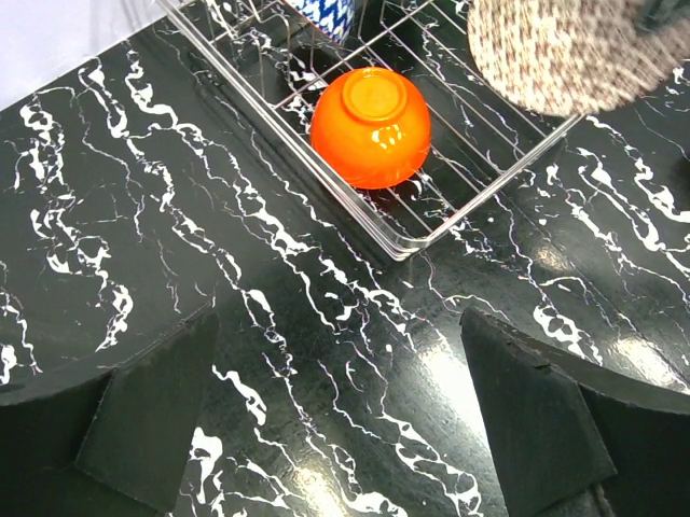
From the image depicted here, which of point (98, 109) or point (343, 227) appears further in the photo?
point (98, 109)

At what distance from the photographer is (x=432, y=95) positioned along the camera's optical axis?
439 millimetres

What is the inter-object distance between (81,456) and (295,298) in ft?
1.01

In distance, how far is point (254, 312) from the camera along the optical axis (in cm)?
37.5

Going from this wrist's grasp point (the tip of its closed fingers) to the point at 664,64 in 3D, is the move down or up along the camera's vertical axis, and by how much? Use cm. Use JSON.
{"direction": "up", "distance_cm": 12.7}

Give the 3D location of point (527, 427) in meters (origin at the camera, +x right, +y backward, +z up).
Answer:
(0.043, -0.100, -0.039)

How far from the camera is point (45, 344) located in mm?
370

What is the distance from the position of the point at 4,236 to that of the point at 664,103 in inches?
26.56

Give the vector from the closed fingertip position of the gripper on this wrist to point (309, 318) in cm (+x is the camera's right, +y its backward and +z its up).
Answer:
(-3.0, -22.4, -3.0)

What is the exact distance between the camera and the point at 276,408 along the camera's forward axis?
1.153 feet

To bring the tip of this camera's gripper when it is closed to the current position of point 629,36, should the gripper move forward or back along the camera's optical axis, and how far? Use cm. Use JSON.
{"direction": "forward", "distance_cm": 7.9}

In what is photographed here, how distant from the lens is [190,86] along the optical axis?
44.7 cm

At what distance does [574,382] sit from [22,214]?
49.2 centimetres

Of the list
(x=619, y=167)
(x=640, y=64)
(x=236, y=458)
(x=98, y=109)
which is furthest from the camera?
(x=98, y=109)

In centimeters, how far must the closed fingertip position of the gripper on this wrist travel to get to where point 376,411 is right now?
22.8

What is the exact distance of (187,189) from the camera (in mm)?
412

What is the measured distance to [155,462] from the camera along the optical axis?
3.92 inches

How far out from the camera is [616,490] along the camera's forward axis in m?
0.07

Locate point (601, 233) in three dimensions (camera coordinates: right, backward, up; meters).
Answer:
(0.239, -0.392, 0.028)

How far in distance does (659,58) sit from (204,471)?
41.6 cm

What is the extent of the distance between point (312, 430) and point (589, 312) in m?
0.26

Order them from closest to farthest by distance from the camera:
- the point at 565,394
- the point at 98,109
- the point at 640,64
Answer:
1. the point at 565,394
2. the point at 640,64
3. the point at 98,109

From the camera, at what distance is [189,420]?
0.400 ft

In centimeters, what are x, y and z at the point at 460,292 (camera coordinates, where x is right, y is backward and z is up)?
(10.3, -37.8, -2.7)

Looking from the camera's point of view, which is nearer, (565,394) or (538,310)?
(565,394)

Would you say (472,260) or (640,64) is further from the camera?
(472,260)

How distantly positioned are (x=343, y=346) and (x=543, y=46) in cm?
26.5
